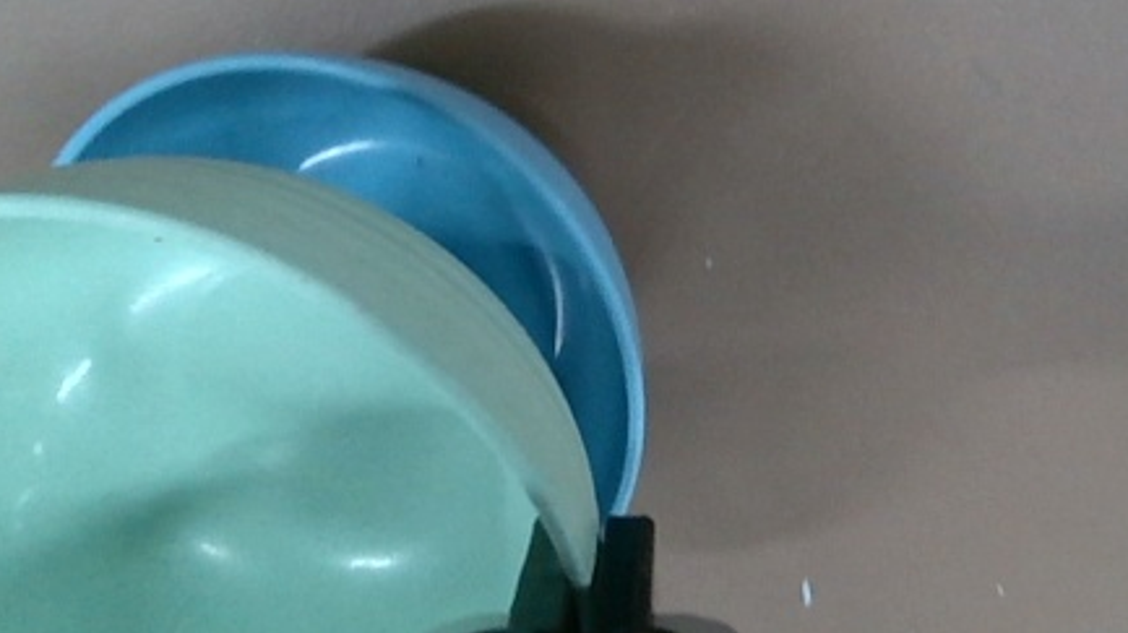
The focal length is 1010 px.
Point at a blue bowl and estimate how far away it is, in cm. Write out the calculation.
Location: (379, 128)
Edge pixels: (176, 71), (640, 367)
Size in pixels = √((640 − 176)² + (367 − 71)²) = 550 px
Physical size ≈ 11.6 cm
Distance from the camera = focal length × physical size / size in pixels = 1010 × 11.6 / 550 = 21.3 cm
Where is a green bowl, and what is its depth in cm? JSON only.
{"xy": [175, 428], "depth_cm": 19.0}
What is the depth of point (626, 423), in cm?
21.7
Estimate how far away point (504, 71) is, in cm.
23.5
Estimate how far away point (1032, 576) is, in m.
0.254
